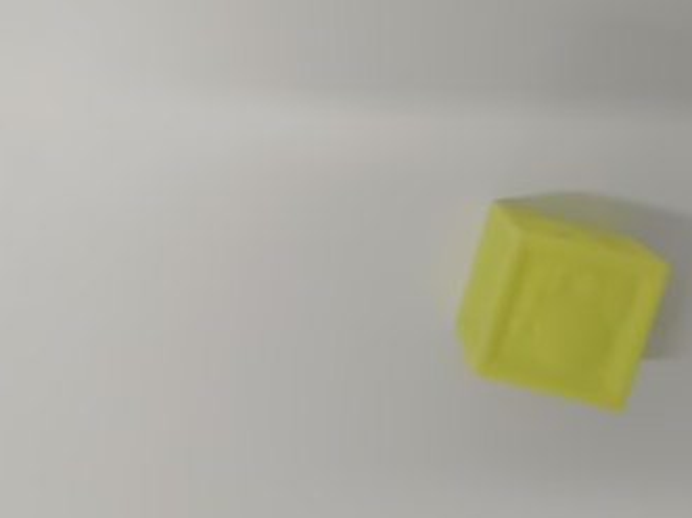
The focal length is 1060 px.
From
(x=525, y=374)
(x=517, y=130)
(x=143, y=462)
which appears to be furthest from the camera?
(x=143, y=462)

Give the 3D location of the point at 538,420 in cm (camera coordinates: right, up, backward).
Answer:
(7.8, -6.5, -42.6)

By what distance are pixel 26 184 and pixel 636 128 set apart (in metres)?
0.231

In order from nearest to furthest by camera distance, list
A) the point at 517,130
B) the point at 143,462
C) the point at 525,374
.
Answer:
the point at 525,374, the point at 517,130, the point at 143,462

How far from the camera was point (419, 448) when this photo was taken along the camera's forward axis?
1.406 feet

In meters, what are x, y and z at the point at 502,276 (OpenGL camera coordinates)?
(0.053, -0.006, -0.360)

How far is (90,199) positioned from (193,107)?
53mm

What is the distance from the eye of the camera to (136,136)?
1.304ft

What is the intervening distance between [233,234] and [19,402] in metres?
0.110

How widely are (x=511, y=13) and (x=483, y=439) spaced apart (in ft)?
0.551

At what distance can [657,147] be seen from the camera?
400 millimetres

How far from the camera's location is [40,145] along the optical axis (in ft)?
1.305

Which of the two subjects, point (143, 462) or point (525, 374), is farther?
point (143, 462)

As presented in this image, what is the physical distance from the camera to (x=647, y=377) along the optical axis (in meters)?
0.423

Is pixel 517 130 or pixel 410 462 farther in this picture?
pixel 410 462

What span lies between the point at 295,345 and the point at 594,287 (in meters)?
0.122

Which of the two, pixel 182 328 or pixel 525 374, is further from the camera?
pixel 182 328

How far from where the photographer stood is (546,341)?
14.37 inches

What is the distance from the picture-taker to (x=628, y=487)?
1.424 feet

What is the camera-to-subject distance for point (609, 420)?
42.7cm

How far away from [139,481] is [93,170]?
12.8 centimetres

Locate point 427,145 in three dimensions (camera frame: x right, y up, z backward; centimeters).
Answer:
(3.1, 4.3, -39.9)

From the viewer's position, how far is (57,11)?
387 millimetres
